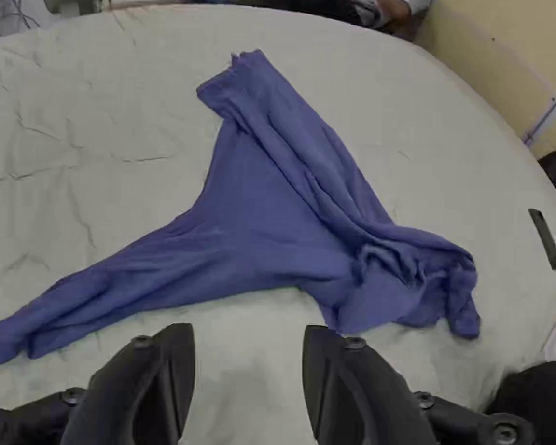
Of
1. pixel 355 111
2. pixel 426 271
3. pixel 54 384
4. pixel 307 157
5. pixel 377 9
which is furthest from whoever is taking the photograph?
pixel 377 9

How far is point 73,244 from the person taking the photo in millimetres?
221

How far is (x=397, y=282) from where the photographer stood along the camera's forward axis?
0.262m

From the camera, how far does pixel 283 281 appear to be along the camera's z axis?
0.814 feet

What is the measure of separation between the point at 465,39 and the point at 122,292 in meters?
1.809

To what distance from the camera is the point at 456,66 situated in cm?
117.8

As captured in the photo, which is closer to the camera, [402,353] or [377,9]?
[402,353]

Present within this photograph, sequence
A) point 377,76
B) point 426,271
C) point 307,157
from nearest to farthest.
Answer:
point 426,271 → point 307,157 → point 377,76

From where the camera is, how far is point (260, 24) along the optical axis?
2.090 feet

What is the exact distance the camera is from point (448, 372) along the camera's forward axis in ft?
0.811

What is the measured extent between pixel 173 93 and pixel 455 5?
1721 millimetres

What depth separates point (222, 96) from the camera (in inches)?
14.81

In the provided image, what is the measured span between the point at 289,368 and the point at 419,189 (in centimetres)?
32.5

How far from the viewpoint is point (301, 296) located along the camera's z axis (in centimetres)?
25.9

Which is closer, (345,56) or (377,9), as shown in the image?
(345,56)

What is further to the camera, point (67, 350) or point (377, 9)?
point (377, 9)

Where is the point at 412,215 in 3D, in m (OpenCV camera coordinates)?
(0.189, -0.007, 0.358)

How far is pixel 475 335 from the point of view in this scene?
10.74 inches

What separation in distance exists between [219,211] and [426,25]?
1.840 m

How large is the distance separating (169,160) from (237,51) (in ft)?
1.157

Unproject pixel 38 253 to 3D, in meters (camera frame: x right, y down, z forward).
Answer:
(-0.238, 0.036, 0.204)

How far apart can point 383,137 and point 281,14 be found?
64.9 centimetres

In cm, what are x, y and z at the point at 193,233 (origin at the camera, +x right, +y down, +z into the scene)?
(-8.1, 1.1, 25.7)
